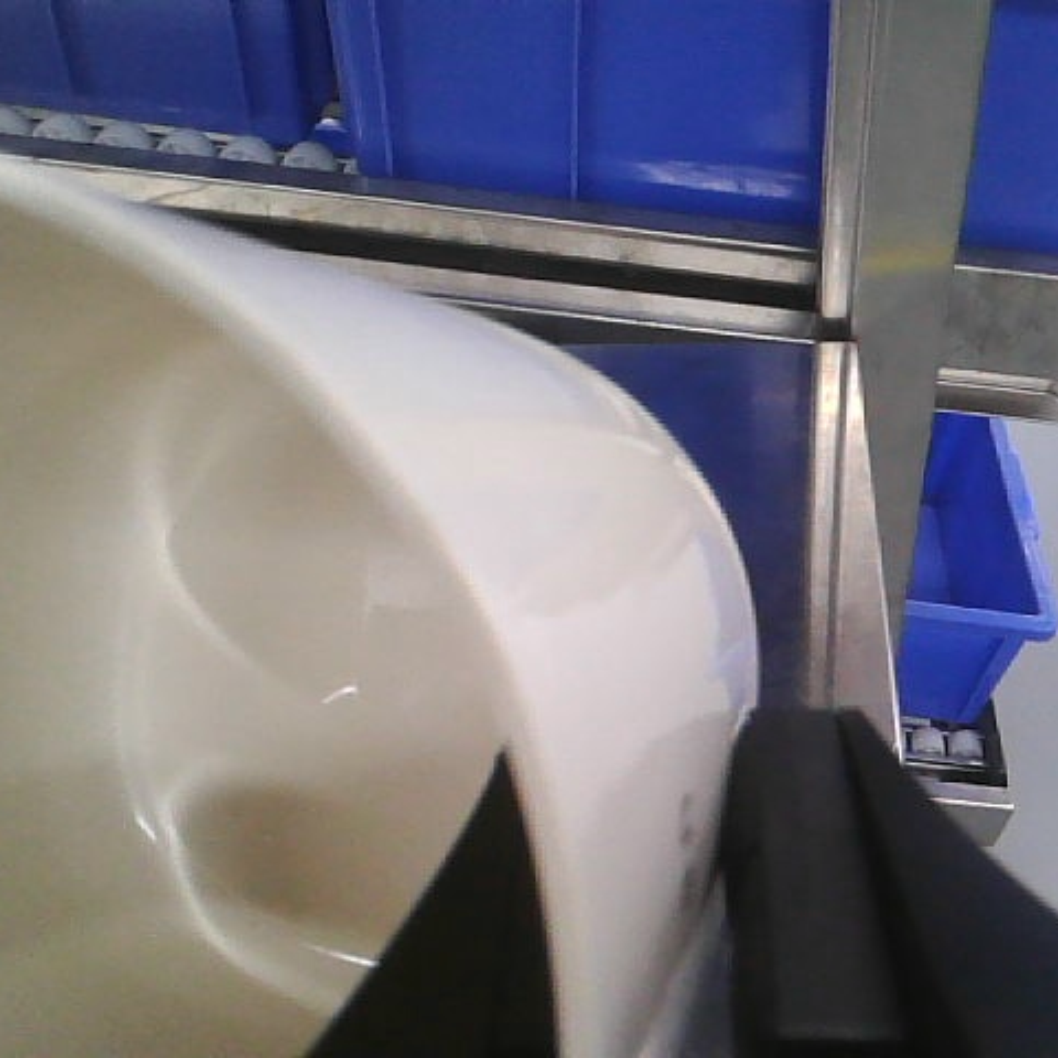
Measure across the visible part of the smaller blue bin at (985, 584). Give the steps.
Physical size ≈ 28.2 cm
Endpoints: (965, 721), (1008, 440)
Size in the image = √((1008 − 965)² + (721 − 440)²) = 284 px
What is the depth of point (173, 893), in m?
0.157
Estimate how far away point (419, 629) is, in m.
0.160
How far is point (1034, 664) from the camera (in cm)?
130.3
